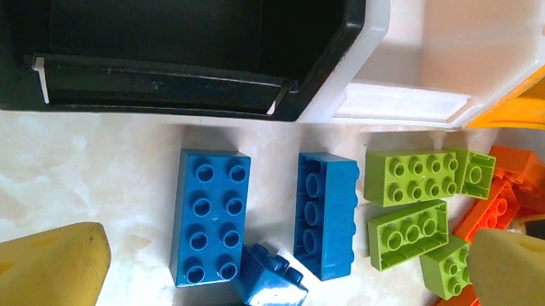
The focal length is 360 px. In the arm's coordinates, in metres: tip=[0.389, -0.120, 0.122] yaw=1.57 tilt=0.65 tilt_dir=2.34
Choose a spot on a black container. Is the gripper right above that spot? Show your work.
Black container: pixel (163, 86)
Spot straight below the gripper: (200, 181)
Error right in the picture ≈ -0.020 m
Error up in the picture ≈ 0.043 m
Picture right, in the arm's axes = (cos(yaw), sin(yaw)) = (cos(1.57), sin(1.57)) = (0.001, 1.000)
Picture up, in the arm's axes = (-sin(yaw), cos(yaw)) = (-1.000, 0.001)
Move = error right × picture right + error up × picture up = -0.020 × (0.001, 1.000) + 0.043 × (-1.000, 0.001) = (-0.043, -0.020) m
Goal = tip + move = (0.389, -0.120) + (-0.043, -0.020) = (0.346, -0.140) m
Distance to move = √((-0.043)² + (-0.020)²) = 0.047 m
Lined up (within 0.02 m)? 0.047 ≥ 0.02, so no
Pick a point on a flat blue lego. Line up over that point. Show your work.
Flat blue lego: pixel (211, 215)
Spot straight below the gripper: (200, 181)
Error right in the picture ≈ 0.006 m
Error up in the picture ≈ -0.017 m
Picture right, in the arm's axes = (cos(yaw), sin(yaw)) = (cos(1.57), sin(1.57)) = (0.001, 1.000)
Picture up, in the arm's axes = (-sin(yaw), cos(yaw)) = (-1.000, 0.001)
Move = error right × picture right + error up × picture up = 0.006 × (0.001, 1.000) + (-0.017) × (-1.000, 0.001) = (0.017, 0.006) m
Goal = tip + move = (0.389, -0.120) + (0.017, 0.006) = (0.406, -0.114) m
Distance to move = √(0.017² + 0.006²) = 0.018 m
Lined up before moving (within 0.02 m)? 0.018 < 0.02, so yes
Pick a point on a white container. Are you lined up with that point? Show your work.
White container: pixel (403, 104)
Spot straight below the gripper: (200, 181)
Error right in the picture ≈ 0.106 m
Error up in the picture ≈ 0.037 m
Picture right, in the arm's axes = (cos(yaw), sin(yaw)) = (cos(1.57), sin(1.57)) = (0.001, 1.000)
Picture up, in the arm's axes = (-sin(yaw), cos(yaw)) = (-1.000, 0.001)
Move = error right × picture right + error up × picture up = 0.106 × (0.001, 1.000) + 0.037 × (-1.000, 0.001) = (-0.037, 0.106) m
Goal = tip + move = (0.389, -0.120) + (-0.037, 0.106) = (0.352, -0.014) m
Distance to move = √((-0.037)² + 0.106²) = 0.112 m
Lined up (within 0.02 m)? 0.112 ≥ 0.02, so no
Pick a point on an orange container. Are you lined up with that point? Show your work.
Orange container: pixel (541, 100)
Spot straight below the gripper: (200, 181)
Error right in the picture ≈ 0.230 m
Error up in the picture ≈ 0.041 m
Picture right, in the arm's axes = (cos(yaw), sin(yaw)) = (cos(1.57), sin(1.57)) = (0.001, 1.000)
Picture up, in the arm's axes = (-sin(yaw), cos(yaw)) = (-1.000, 0.001)
Move = error right × picture right + error up × picture up = 0.230 × (0.001, 1.000) + 0.041 × (-1.000, 0.001) = (-0.041, 0.230) m
Goal = tip + move = (0.389, -0.120) + (-0.041, 0.230) = (0.348, 0.110) m
Distance to move = √((-0.041)² + 0.230²) = 0.234 m
Lined up (within 0.02 m)? 0.234 ≥ 0.02, so no
